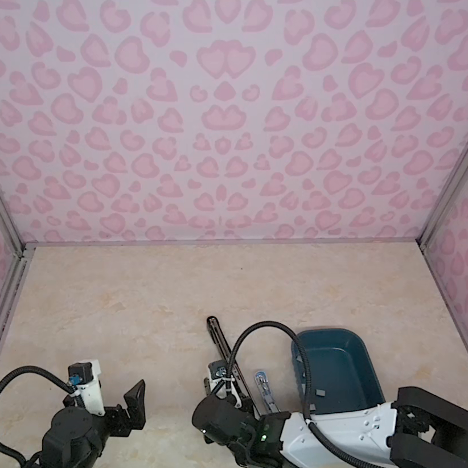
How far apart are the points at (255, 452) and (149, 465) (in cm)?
30.2
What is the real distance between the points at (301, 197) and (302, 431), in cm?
72.4
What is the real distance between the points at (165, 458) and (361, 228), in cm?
83.2
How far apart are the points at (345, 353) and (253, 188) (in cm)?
48.0
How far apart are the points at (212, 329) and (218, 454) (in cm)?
28.1
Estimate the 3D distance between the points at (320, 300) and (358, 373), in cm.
22.1
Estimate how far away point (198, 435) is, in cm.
88.3
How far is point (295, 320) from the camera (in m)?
1.063
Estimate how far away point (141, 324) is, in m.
1.064
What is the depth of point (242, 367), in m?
0.977
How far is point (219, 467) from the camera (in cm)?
84.2
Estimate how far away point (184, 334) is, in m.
1.051
